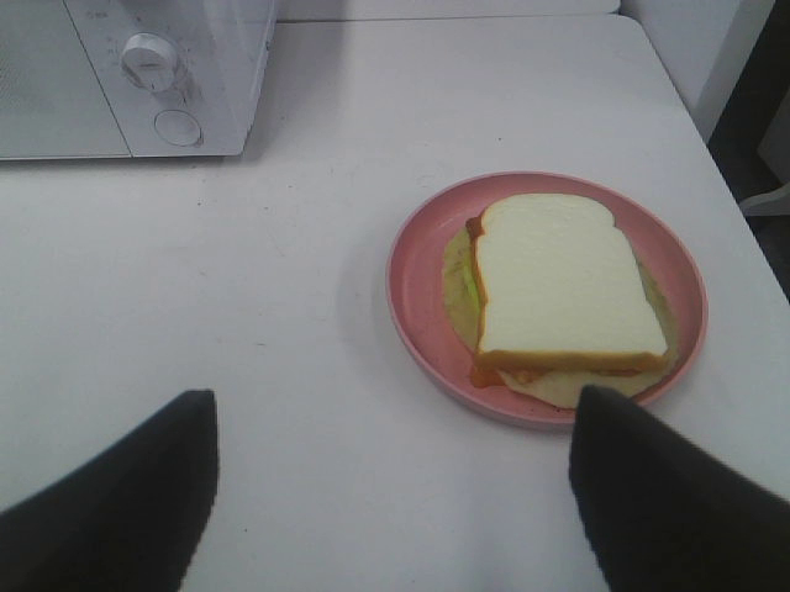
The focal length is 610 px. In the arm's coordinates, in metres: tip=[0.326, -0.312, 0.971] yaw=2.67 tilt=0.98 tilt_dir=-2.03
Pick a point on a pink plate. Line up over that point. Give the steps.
Pink plate: pixel (420, 278)
Spot straight below the gripper: below the picture
Offset right in the picture: about 0.021 m
Offset up in the picture: about 0.198 m
Picture right, in the arm's axes = (cos(yaw), sin(yaw)) = (cos(2.67), sin(2.67)) = (-0.891, 0.454)
Picture up, in the arm's axes = (-sin(yaw), cos(yaw)) = (-0.454, -0.891)
Move = offset right * picture right + offset up * picture up = 0.021 * (-0.891, 0.454) + 0.198 * (-0.454, -0.891) = (-0.109, -0.167) m
Goal = tip + move = (0.326, -0.312) + (-0.109, -0.167) = (0.217, -0.479) m
Length of the move = sqrt((-0.109)^2 + (-0.167)^2) = 0.199 m
Lined up before the move (within 0.02 m)? 0.199 >= 0.02, so no
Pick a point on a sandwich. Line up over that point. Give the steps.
Sandwich: pixel (562, 297)
Spot straight below the gripper: below the picture
Offset right in the picture: about 0.102 m
Offset up in the picture: about 0.153 m
Picture right, in the arm's axes = (cos(yaw), sin(yaw)) = (cos(2.67), sin(2.67)) = (-0.891, 0.454)
Picture up, in the arm's axes = (-sin(yaw), cos(yaw)) = (-0.454, -0.891)
Move = offset right * picture right + offset up * picture up = 0.102 * (-0.891, 0.454) + 0.153 * (-0.454, -0.891) = (-0.160, -0.090) m
Goal = tip + move = (0.326, -0.312) + (-0.160, -0.090) = (0.166, -0.402) m
Length of the move = sqrt((-0.160)^2 + (-0.090)^2) = 0.184 m
Lined up before the move (within 0.02 m)? 0.184 >= 0.02, so no
